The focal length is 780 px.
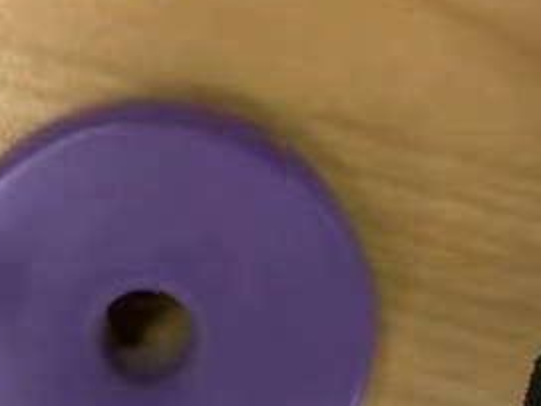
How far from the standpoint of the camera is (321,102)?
0.142m

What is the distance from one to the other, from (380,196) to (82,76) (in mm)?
59

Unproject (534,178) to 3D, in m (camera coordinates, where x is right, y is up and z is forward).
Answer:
(0.047, 0.005, 0.150)

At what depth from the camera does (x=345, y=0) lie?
5.47 inches

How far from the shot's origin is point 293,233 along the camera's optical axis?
12.5cm

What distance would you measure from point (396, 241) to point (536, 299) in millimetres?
28

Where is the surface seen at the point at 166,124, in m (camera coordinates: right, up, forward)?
(-0.016, 0.012, 0.120)

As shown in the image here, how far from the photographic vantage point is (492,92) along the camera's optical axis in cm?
14.5

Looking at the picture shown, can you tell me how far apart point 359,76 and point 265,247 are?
38 millimetres

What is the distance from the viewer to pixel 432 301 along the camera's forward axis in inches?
6.01

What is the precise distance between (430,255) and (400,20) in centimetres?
4.4

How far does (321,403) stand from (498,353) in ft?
0.137

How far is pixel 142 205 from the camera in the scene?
12.2 cm

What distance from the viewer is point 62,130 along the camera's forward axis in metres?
0.125

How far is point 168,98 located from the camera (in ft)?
0.456

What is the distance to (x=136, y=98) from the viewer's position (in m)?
0.138

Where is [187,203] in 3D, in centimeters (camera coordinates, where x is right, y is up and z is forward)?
(-1.3, 0.0, 12.2)
